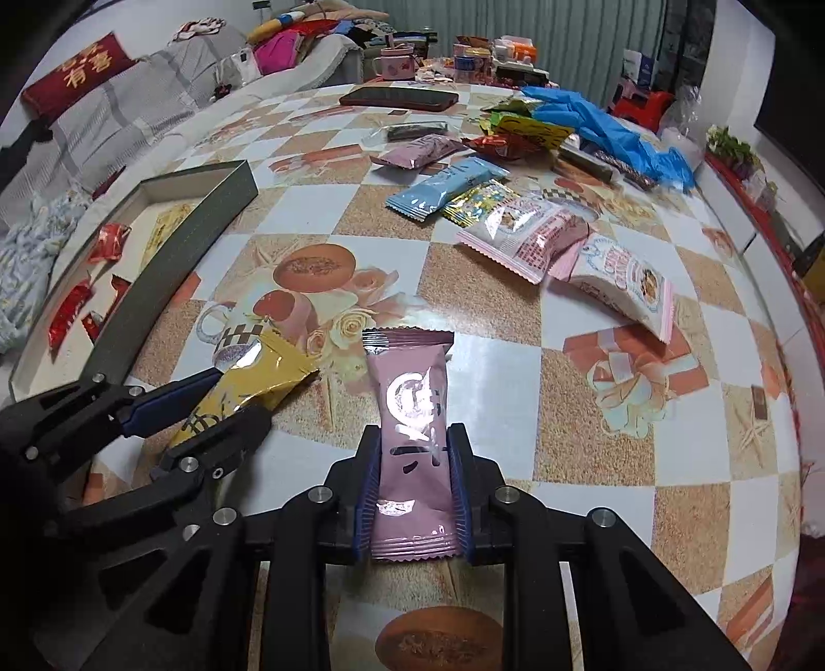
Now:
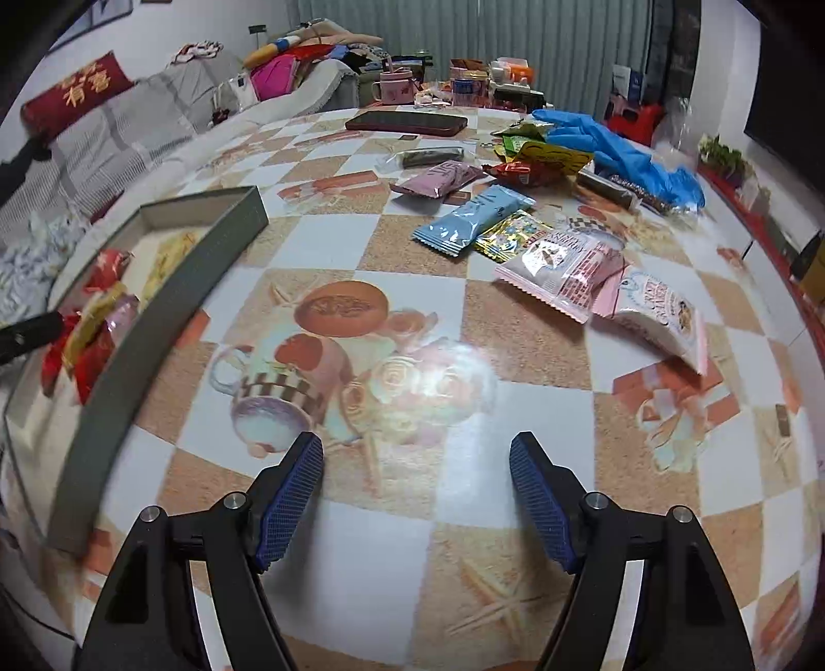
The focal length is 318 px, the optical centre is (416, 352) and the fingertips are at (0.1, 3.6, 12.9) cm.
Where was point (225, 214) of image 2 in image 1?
[216, 187]
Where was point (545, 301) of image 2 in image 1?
[500, 262]
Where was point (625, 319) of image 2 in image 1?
[583, 283]
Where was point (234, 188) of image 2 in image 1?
[230, 162]
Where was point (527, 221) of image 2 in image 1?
[496, 189]
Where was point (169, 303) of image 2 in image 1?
[163, 267]
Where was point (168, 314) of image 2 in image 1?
[163, 278]
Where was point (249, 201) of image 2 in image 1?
[240, 174]
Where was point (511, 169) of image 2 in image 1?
[488, 142]
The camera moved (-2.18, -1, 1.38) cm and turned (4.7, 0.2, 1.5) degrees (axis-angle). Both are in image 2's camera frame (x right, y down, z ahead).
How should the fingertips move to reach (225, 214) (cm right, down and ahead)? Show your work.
In image 1: (216, 187)
Lens distortion: too large to triangulate
Depth: about 17.2 cm
Right of the camera: about -12.9 cm
Down from the camera: about -9.3 cm
Offset = (right, down, depth) - fingertips = (-12.9, -9.3, 17.2) - (0.1, 3.6, 12.9) = (-13.0, -12.9, 4.3) cm
Would the fingertips close on that exact spot? no
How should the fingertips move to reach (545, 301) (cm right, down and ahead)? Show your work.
In image 1: (500, 262)
Lens distortion: too large to triangulate
Depth: about 14.7 cm
Right of the camera: about 6.4 cm
Down from the camera: about -2.6 cm
Offset = (right, down, depth) - fingertips = (6.4, -2.6, 14.7) - (0.1, 3.6, 12.9) = (6.3, -6.2, 1.8) cm
Would the fingertips close on that exact spot? no
